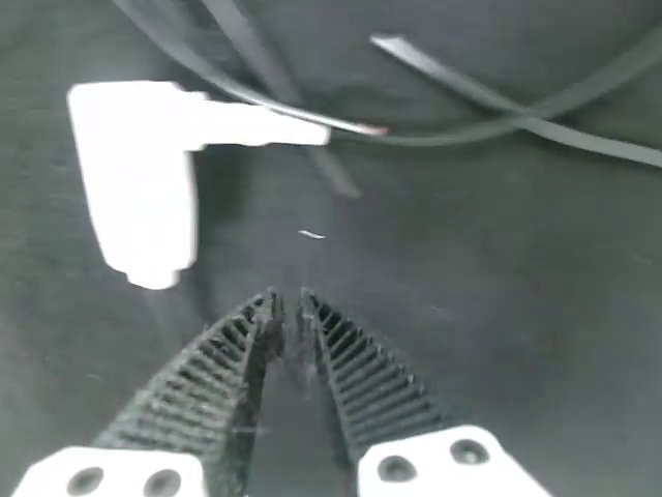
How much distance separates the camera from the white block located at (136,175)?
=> 12.9 centimeters.
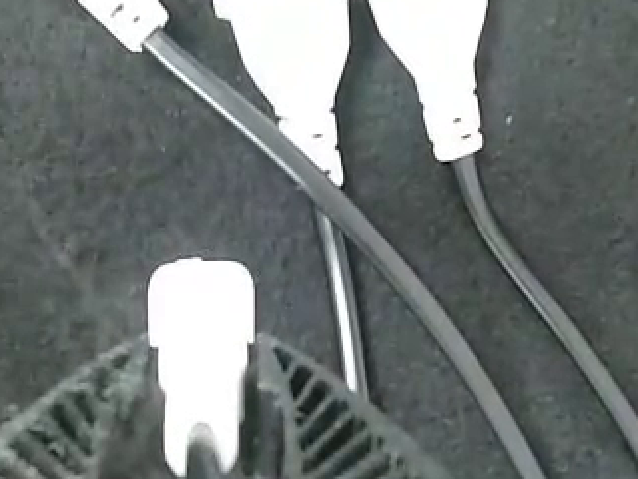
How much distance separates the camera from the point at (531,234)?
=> 17.7 centimeters.
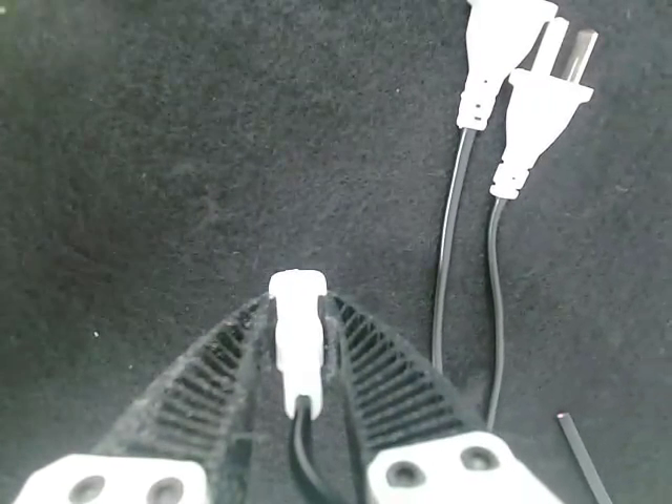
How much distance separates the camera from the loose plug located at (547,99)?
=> 14.6 centimeters.
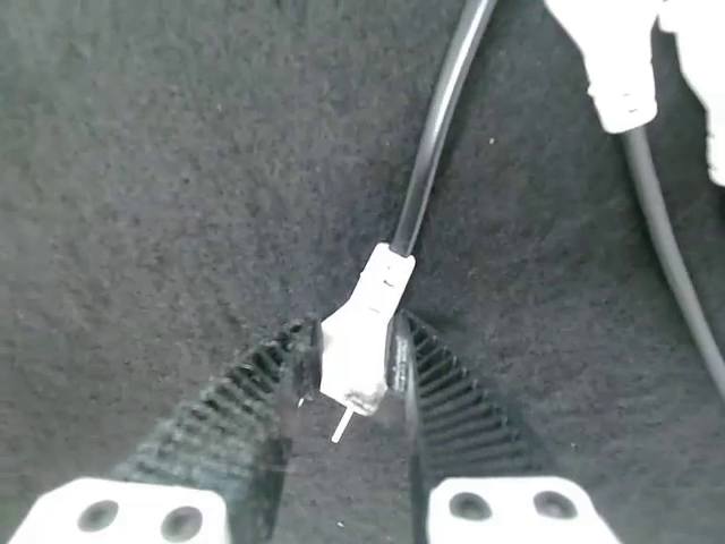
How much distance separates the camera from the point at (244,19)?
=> 9.2 centimeters.
